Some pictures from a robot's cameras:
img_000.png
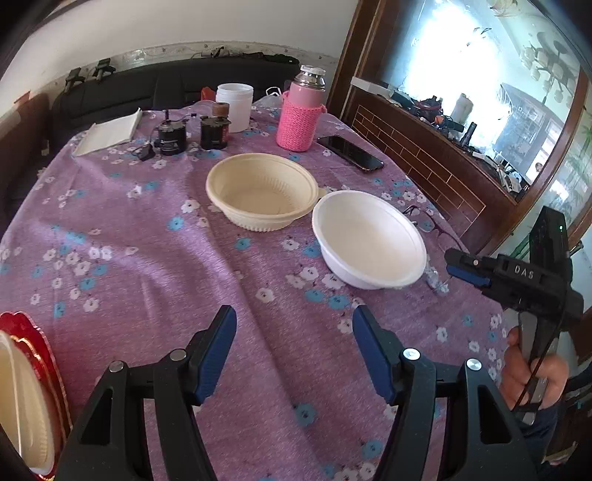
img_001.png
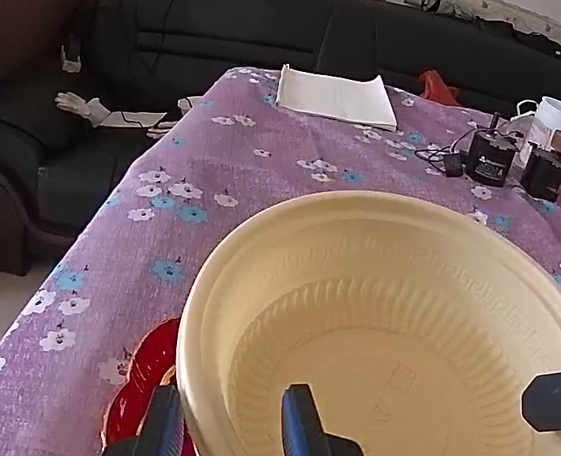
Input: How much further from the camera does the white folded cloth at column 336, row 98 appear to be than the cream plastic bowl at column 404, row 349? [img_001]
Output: 21.6 in
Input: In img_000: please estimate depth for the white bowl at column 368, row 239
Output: 12.1 in
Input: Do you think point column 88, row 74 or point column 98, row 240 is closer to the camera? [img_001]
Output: point column 98, row 240
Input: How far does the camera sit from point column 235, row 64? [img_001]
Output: 60.7 in
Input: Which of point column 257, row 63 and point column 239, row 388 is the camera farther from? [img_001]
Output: point column 257, row 63
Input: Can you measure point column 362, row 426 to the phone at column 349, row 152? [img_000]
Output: 20.3 in
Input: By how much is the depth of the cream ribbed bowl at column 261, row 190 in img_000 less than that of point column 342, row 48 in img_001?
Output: 46.8 in
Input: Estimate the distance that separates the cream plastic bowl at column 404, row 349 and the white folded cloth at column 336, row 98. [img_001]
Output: 23.7 in
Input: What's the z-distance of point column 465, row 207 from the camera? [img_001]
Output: 19.1 in
